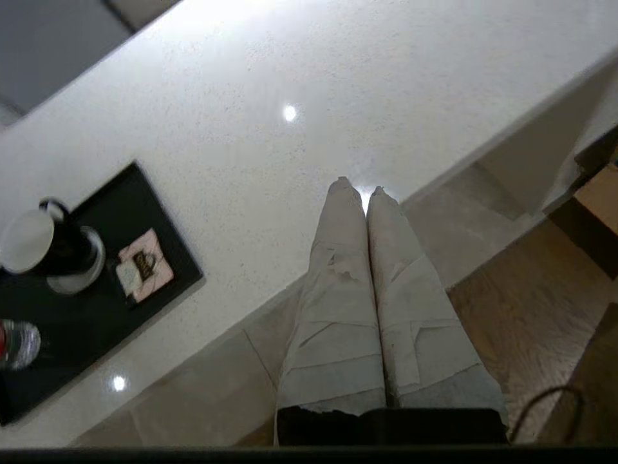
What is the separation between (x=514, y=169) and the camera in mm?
1112

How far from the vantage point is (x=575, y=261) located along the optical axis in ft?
4.202

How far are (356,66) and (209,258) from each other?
0.362 metres

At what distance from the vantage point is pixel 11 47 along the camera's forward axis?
5.482 feet

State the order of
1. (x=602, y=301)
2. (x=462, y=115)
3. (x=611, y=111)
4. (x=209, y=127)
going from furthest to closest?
(x=602, y=301) > (x=611, y=111) > (x=209, y=127) > (x=462, y=115)

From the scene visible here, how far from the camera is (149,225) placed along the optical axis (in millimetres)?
646

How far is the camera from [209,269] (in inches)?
23.53

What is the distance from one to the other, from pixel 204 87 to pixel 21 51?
1462mm

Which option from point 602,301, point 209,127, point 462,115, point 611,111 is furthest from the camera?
point 602,301

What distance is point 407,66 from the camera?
0.603m

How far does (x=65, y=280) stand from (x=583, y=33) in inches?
32.39

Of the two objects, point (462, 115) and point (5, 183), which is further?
point (5, 183)

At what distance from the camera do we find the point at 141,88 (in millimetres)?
752

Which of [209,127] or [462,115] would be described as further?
[209,127]

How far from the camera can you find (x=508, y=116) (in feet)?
1.760

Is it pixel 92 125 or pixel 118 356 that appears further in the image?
pixel 92 125

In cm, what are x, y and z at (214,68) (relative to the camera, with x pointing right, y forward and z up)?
(-16.0, 71.4, 27.8)

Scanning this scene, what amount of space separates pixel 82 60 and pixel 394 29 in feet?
5.546

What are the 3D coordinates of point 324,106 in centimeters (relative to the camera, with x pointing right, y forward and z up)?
(2.3, 62.4, 18.8)

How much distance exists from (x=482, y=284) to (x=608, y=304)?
1.234 ft

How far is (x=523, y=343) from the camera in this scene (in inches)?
49.96

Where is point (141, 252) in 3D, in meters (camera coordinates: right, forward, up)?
(-0.248, 0.627, -0.030)

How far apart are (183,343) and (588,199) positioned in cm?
113.7
